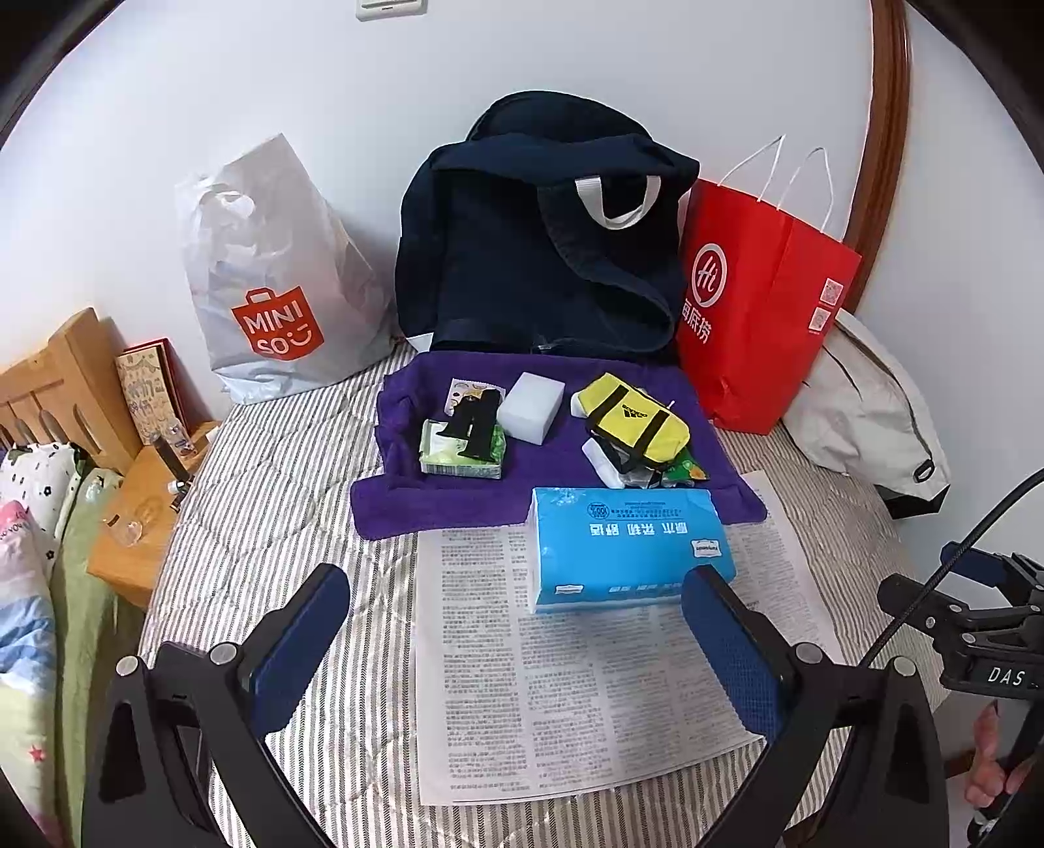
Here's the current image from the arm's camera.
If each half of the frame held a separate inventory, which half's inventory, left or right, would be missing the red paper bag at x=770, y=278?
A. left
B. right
A

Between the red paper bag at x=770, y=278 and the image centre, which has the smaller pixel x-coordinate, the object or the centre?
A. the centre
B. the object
A

